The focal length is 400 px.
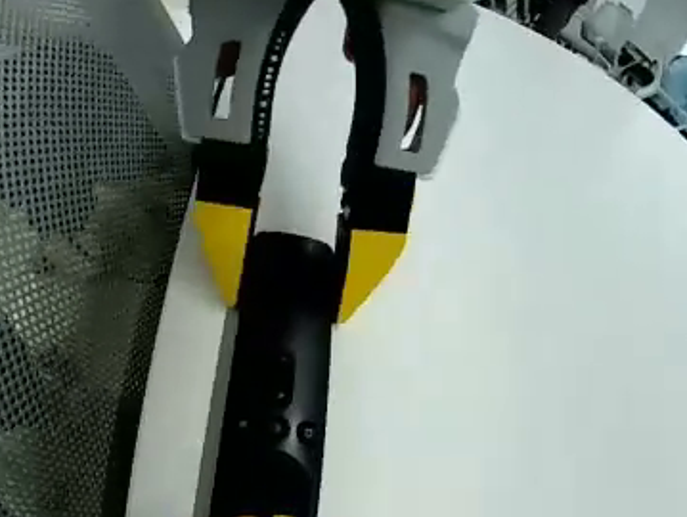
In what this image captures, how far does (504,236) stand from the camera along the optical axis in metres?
0.23

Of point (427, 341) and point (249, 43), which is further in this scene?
point (427, 341)

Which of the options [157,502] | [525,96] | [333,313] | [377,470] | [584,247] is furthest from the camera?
[525,96]

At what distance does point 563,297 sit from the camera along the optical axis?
0.22 m

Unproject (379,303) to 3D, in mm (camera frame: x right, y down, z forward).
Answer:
(17, 20, 184)

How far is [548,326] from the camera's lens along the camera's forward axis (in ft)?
0.67

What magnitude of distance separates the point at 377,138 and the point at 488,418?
127mm

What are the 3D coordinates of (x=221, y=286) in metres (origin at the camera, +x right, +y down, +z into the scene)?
(-0.048, 0.010, 0.154)

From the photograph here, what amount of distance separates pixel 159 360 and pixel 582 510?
219 mm

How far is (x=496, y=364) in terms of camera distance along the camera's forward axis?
18.2 centimetres

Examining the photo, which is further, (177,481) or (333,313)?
(333,313)

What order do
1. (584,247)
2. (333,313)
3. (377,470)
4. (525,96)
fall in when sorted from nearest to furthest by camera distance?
(377,470) < (333,313) < (584,247) < (525,96)

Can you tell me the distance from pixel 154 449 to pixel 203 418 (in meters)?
0.02

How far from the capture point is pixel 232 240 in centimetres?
14.2

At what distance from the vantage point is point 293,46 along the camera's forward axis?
315mm

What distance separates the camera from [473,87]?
1.161 ft

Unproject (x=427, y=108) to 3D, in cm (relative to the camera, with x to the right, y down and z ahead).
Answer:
(3.0, -5.2, 13.0)

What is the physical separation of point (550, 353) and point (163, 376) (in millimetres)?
193

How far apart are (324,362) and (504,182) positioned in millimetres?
195

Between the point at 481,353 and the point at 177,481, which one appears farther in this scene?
the point at 481,353

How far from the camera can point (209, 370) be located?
14.7 cm

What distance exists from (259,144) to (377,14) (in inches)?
2.39

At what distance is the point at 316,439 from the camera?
13.4 cm
